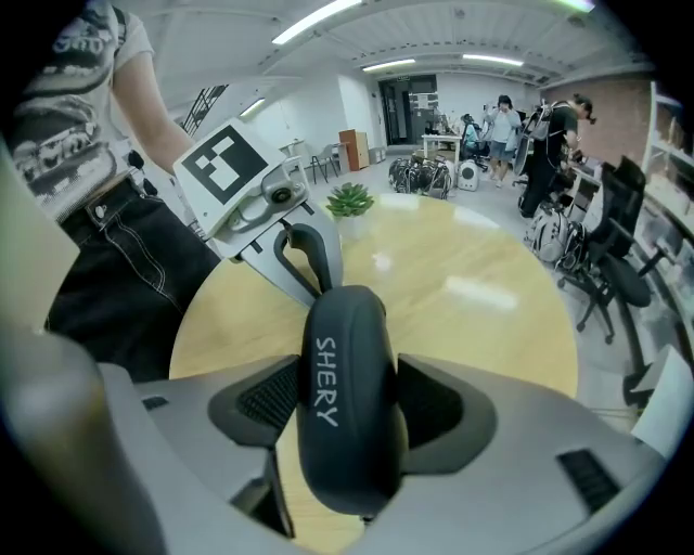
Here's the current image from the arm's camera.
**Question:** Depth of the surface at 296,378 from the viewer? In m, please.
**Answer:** In this image, the depth of the surface at 296,378 is roughly 0.085 m.

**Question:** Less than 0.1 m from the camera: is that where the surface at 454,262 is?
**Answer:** no

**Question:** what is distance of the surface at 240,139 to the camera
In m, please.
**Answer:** Measured from the camera, the surface at 240,139 is 0.101 m away.

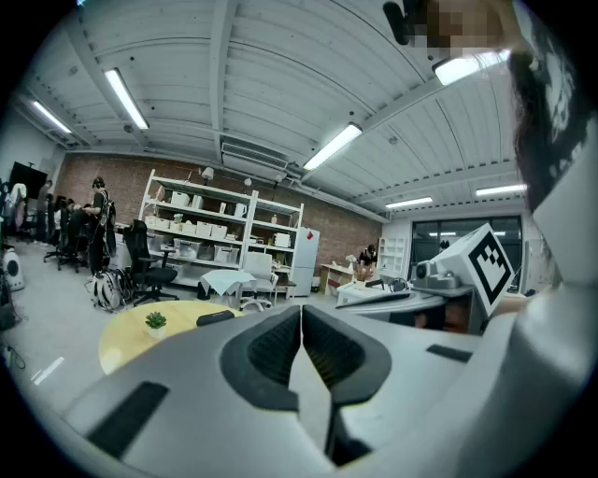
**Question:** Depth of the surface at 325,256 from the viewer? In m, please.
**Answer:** In this image, the depth of the surface at 325,256 is roughly 3.832 m.

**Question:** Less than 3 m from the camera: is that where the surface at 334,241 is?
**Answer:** no

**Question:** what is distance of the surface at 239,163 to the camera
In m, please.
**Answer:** Measured from the camera, the surface at 239,163 is 2.493 m away.

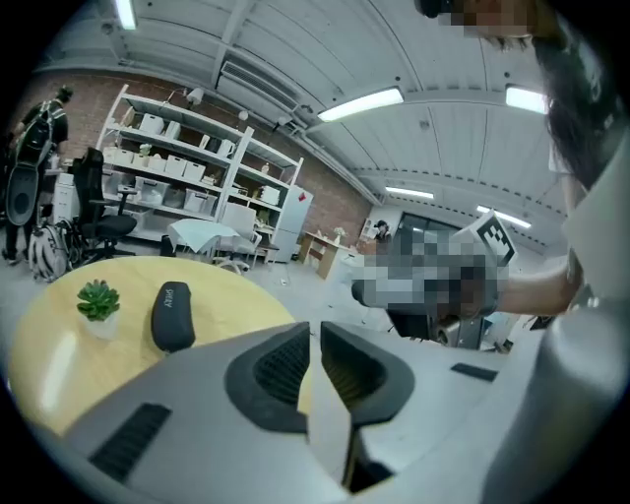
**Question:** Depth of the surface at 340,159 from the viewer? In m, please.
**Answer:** In this image, the depth of the surface at 340,159 is roughly 3.547 m.

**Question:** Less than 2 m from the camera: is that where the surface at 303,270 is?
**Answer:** no

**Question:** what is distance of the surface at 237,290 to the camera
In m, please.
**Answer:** Measured from the camera, the surface at 237,290 is 0.385 m away.

